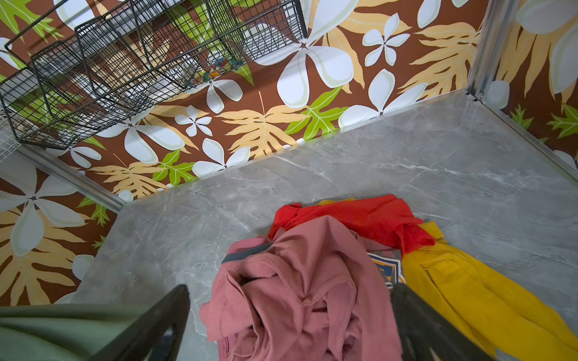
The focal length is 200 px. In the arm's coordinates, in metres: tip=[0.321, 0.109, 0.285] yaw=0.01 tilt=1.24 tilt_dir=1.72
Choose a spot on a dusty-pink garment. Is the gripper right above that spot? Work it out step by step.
Dusty-pink garment: pixel (299, 303)
Spot straight below the gripper: (344, 339)
Offset right in the image: about -0.038 m
Offset up in the image: about 0.027 m
Image right, in the arm's axes = (cos(yaw), sin(yaw)) = (cos(0.01), sin(0.01)) = (1.000, 0.010)
Image up, in the arm's axes = (-sin(yaw), cos(yaw)) = (-0.010, 1.000)
Move = offset right * image right + offset up * image up = -0.038 * (1.000, 0.010) + 0.027 * (-0.010, 1.000) = (-0.038, 0.027) m
Target = tip + move = (0.321, 0.109) + (-0.038, 0.027) = (0.283, 0.136) m
Length of the move = sqrt((-0.038)^2 + 0.027^2) = 0.047 m
Lined up (within 0.02 m)? 0.047 >= 0.02, so no
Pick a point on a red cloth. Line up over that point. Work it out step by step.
Red cloth: pixel (380, 218)
Spot straight below the gripper: (344, 339)
Offset right in the image: about 0.072 m
Offset up in the image: about 0.137 m
Image right, in the arm's axes = (cos(yaw), sin(yaw)) = (cos(0.01), sin(0.01)) = (1.000, 0.010)
Image up, in the arm's axes = (-sin(yaw), cos(yaw)) = (-0.010, 1.000)
Move = offset right * image right + offset up * image up = 0.072 * (1.000, 0.010) + 0.137 * (-0.010, 1.000) = (0.071, 0.138) m
Target = tip + move = (0.321, 0.109) + (0.071, 0.138) = (0.392, 0.247) m
Length of the move = sqrt(0.071^2 + 0.138^2) = 0.155 m
Lined up before moving (within 0.02 m)? 0.155 >= 0.02, so no
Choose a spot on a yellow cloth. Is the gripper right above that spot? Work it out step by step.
Yellow cloth: pixel (502, 317)
Spot straight below the gripper: (344, 339)
Offset right in the image: about 0.166 m
Offset up in the image: about 0.019 m
Image right, in the arm's axes = (cos(yaw), sin(yaw)) = (cos(0.01), sin(0.01)) = (1.000, 0.010)
Image up, in the arm's axes = (-sin(yaw), cos(yaw)) = (-0.010, 1.000)
Move = offset right * image right + offset up * image up = 0.166 * (1.000, 0.010) + 0.019 * (-0.010, 1.000) = (0.166, 0.021) m
Target = tip + move = (0.321, 0.109) + (0.166, 0.021) = (0.487, 0.130) m
Length of the move = sqrt(0.166^2 + 0.021^2) = 0.167 m
Lined up (within 0.02 m)? 0.167 >= 0.02, so no
